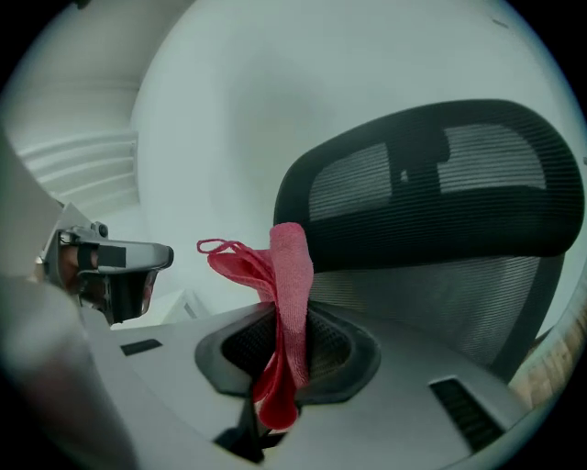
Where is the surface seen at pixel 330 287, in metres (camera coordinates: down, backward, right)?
(0.100, -0.234, 0.067)

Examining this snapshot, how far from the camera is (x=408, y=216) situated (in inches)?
4.61

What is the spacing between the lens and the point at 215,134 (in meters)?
0.326

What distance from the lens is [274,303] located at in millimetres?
94

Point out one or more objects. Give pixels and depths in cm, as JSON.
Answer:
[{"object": "folded cloth", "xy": [281, 302], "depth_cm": 8.7}]

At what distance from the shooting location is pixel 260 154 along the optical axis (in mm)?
296

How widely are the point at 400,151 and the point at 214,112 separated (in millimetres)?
482

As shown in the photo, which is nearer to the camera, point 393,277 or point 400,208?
point 400,208

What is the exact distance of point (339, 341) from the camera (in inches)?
2.37

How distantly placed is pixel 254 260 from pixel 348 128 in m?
0.267

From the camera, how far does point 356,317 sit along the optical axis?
0.068 meters

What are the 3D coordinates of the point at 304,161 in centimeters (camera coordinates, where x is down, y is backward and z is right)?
(-8.2, -15.0, 1.4)

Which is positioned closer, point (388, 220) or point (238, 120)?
point (388, 220)

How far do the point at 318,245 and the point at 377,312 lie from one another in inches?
6.13

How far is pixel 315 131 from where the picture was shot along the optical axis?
23.2 centimetres

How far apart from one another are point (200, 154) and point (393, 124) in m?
0.518

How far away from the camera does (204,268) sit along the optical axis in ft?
2.000

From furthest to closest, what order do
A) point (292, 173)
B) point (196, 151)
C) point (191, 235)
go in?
point (191, 235) > point (196, 151) > point (292, 173)
